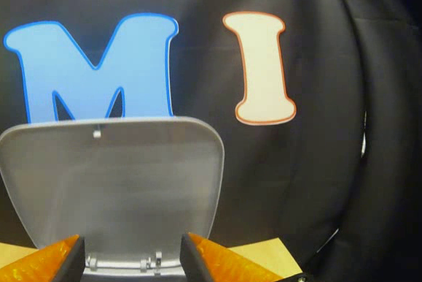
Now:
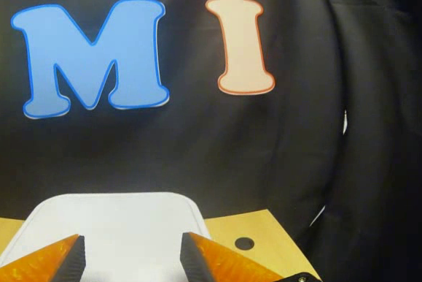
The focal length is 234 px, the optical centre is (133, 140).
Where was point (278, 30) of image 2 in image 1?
[299, 49]
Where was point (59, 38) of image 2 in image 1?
[58, 60]
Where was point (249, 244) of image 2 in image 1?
hidden
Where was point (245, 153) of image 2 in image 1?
[260, 184]
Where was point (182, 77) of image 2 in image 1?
[196, 106]
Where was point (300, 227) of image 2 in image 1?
[309, 253]
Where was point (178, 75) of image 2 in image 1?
[191, 104]
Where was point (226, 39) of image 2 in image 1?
[245, 61]
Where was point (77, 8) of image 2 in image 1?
[78, 25]
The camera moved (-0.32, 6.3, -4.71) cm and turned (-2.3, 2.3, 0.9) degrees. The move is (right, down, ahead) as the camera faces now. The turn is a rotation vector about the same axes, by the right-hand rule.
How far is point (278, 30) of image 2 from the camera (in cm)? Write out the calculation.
In image 1: (299, 49)
Lens distortion: too large to triangulate
Estimated depth ≈ 48.6 cm
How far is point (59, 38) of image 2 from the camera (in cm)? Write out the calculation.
In image 1: (58, 60)
Lens distortion: too large to triangulate
Estimated depth ≈ 45.3 cm
